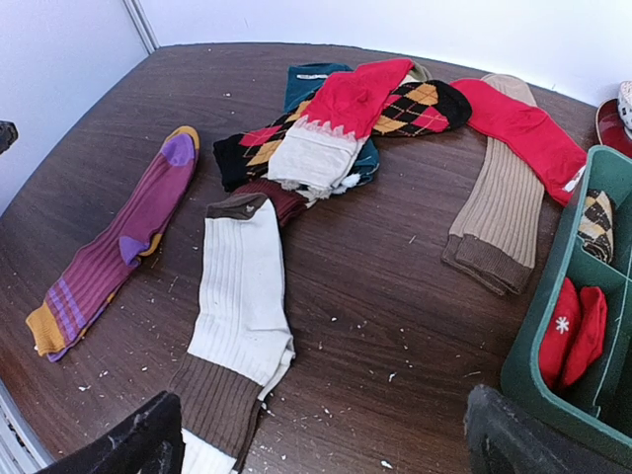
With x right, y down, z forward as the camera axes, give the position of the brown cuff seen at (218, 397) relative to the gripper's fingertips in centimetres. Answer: (-8.5, 7.8, 15.2)
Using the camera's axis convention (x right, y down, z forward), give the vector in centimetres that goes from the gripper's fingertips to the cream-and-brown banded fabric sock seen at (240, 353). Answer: (-6.7, 4.1, 16.5)
